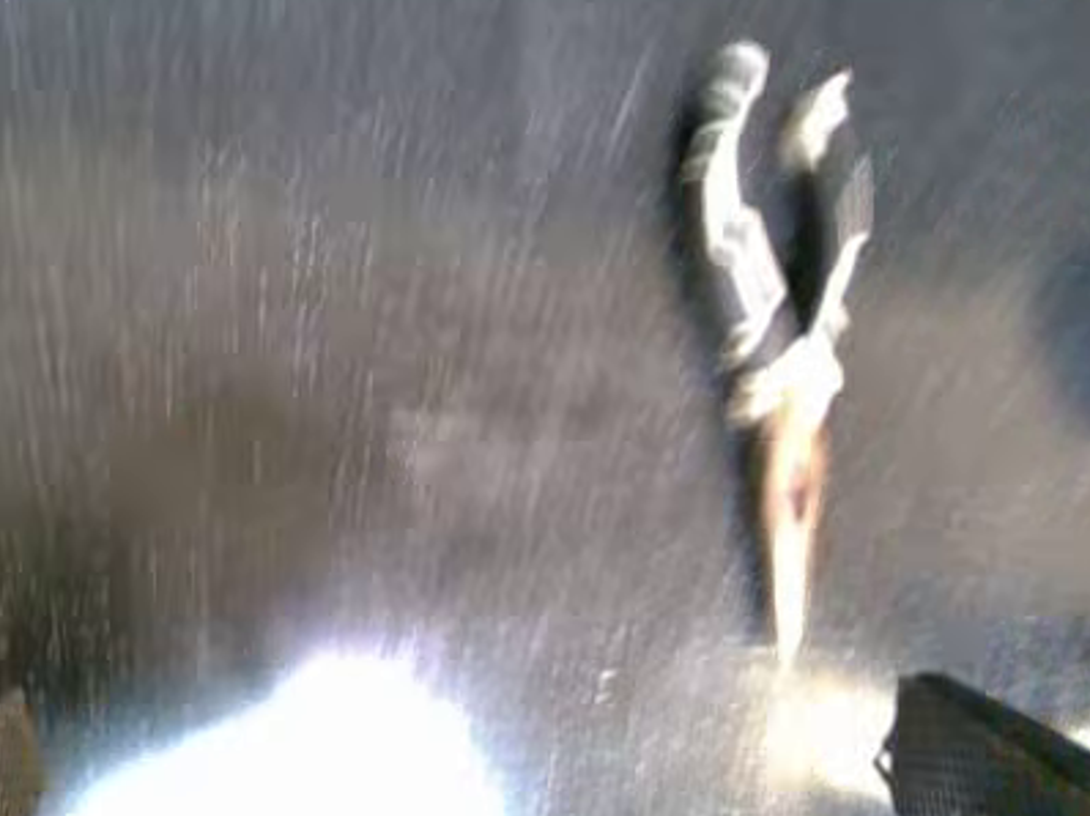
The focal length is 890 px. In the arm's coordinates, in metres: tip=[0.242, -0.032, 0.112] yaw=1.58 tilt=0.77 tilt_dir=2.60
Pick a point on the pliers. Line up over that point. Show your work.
Pliers: pixel (779, 327)
Going straight down, the gripper lands at: (249, 646)
Offset right in the image ≈ 0.148 m
Offset up in the image ≈ 0.089 m
Image right, in the arm's axes = (cos(yaw), sin(yaw)) = (cos(1.58), sin(1.58)) = (-0.009, 1.000)
Image up, in the arm's axes = (-sin(yaw), cos(yaw)) = (-1.000, -0.009)
Move = offset right * image right + offset up * image up = 0.148 * (-0.009, 1.000) + 0.089 * (-1.000, -0.009) = (-0.090, 0.147) m
New position = tip + move = (0.242, -0.032) + (-0.090, 0.147) = (0.152, 0.115) m
Length of the move = sqrt((-0.090)^2 + 0.147^2) = 0.172 m
Lined up before moving (within 0.02 m)? 0.172 >= 0.02, so no
